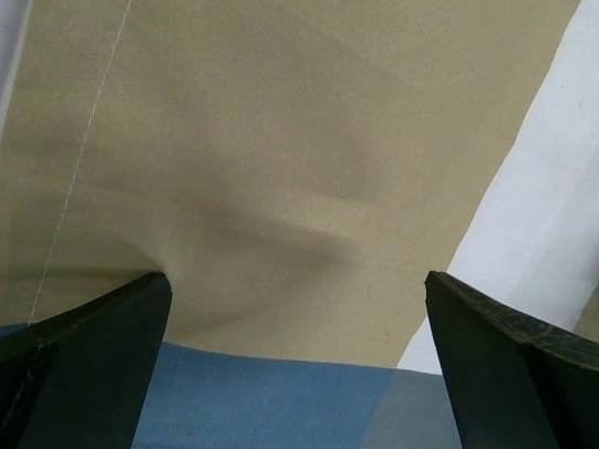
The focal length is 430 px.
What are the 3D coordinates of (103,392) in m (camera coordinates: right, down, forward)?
(-0.047, 0.040, 0.104)

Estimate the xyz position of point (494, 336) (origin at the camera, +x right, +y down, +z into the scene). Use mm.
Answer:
(41, 24, 90)

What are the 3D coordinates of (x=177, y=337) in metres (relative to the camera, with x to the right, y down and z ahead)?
(-0.044, 0.041, 0.157)

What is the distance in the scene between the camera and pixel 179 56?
0.401 ft

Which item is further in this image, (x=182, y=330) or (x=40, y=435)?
(x=182, y=330)

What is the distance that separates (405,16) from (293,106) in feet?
0.161

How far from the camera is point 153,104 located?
0.124 metres

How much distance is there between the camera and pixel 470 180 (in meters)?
0.186

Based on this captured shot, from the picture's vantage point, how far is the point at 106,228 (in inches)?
5.21

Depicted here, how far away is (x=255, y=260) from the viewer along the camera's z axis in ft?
0.518

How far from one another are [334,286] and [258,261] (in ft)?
0.122

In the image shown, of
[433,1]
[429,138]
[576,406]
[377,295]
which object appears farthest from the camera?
[377,295]

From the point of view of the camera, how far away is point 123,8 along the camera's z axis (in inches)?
4.44

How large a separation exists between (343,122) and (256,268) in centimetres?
6.1

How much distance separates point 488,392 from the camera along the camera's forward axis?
0.093 meters

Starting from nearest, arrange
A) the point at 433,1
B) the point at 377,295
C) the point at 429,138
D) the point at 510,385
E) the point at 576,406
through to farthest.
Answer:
the point at 576,406
the point at 510,385
the point at 433,1
the point at 429,138
the point at 377,295

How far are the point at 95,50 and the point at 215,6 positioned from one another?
0.111 ft

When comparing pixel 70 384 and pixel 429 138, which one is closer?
pixel 70 384

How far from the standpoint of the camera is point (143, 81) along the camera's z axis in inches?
4.76

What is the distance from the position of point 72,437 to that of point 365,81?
130 millimetres

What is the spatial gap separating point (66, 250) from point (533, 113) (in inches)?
7.40

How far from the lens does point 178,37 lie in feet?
0.394

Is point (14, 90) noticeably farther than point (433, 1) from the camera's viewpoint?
No
